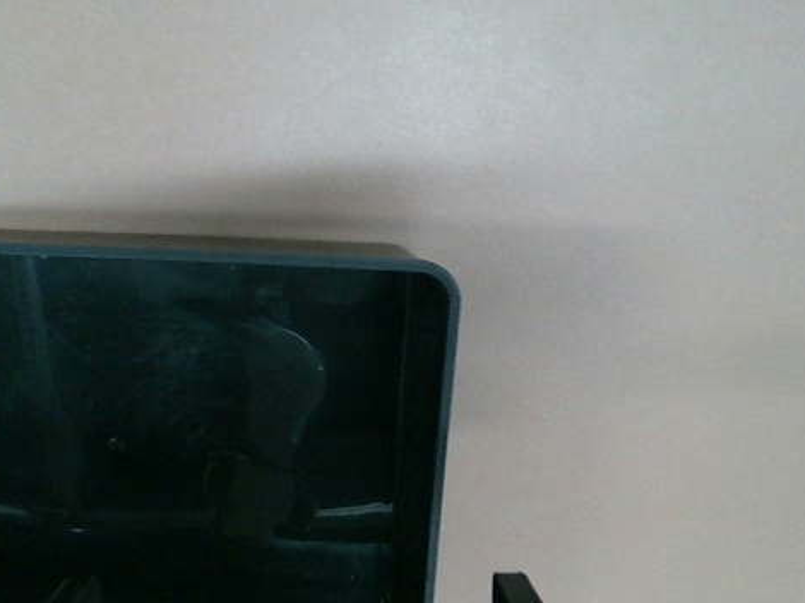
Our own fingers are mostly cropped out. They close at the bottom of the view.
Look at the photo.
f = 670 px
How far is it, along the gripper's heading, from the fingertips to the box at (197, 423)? Something like 7.5 in.
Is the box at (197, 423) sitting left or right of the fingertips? Left, as far as I can tell.
